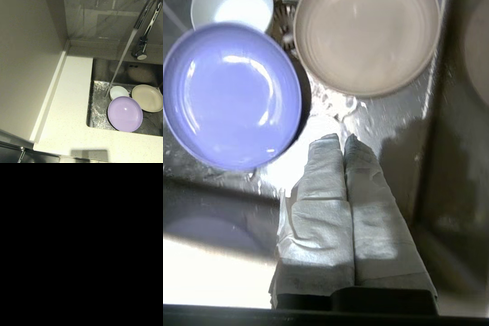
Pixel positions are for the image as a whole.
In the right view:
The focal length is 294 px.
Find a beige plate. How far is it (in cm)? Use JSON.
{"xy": [365, 45], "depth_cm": 42.0}
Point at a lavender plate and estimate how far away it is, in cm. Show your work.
Position in the image: (230, 95)
Endpoints: (231, 22), (231, 170)
Size in pixels = 170 - 22 = 148 px
Physical size ≈ 19.1 cm
Distance from the camera = focal length * physical size / size in pixels = 294 * 19.1 / 148 = 37.9 cm
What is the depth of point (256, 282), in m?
0.21
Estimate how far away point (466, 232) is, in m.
0.24
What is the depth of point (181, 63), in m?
0.39
